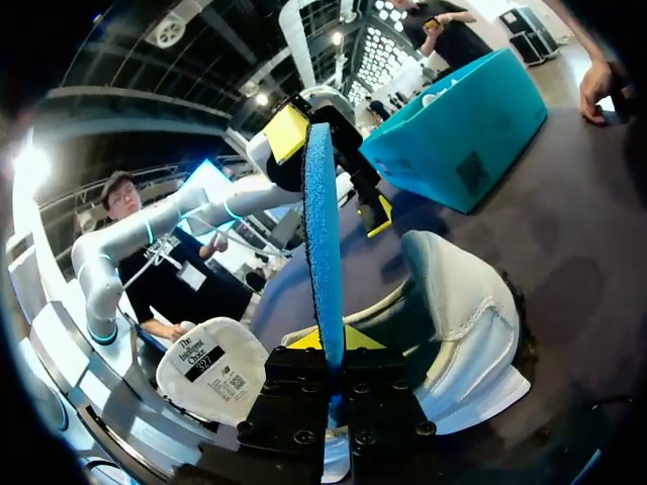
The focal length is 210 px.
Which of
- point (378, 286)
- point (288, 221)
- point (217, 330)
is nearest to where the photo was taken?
point (217, 330)

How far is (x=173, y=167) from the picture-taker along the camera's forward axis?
4328mm

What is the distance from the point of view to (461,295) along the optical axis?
0.067 m

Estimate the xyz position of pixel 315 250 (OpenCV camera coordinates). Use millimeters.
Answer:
(-7, 1, 71)

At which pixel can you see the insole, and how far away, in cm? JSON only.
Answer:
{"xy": [324, 232], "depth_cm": 7.0}

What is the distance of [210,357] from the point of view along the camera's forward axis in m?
0.112

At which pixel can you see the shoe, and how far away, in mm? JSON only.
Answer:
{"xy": [460, 322], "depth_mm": 63}

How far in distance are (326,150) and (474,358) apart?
0.099m

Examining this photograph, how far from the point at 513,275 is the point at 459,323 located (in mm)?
133

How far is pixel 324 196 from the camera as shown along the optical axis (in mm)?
70

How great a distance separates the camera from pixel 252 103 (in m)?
5.090

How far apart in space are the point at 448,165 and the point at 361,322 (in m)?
0.199

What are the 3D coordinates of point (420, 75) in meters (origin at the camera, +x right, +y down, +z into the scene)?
(2.629, -5.544, 4.740)

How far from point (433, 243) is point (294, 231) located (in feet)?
9.329

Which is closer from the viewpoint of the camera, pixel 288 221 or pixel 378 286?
pixel 378 286

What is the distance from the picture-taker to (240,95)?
177.76 inches

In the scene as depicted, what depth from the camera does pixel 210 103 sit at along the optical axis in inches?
156.33

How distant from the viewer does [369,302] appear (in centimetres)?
28.4

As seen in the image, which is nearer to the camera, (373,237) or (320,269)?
(320,269)
